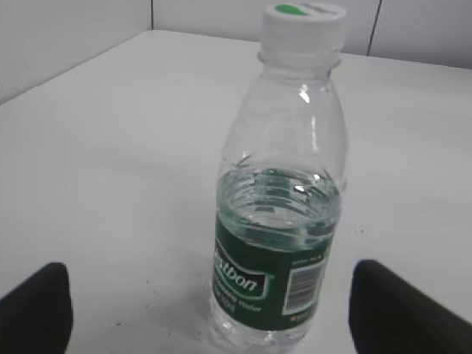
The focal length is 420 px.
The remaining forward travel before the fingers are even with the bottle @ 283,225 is 0.089 m.
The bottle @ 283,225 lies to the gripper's right.
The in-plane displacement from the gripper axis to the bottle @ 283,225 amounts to 0.037 m right and 0.028 m down.
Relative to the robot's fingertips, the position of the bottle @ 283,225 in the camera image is higher.
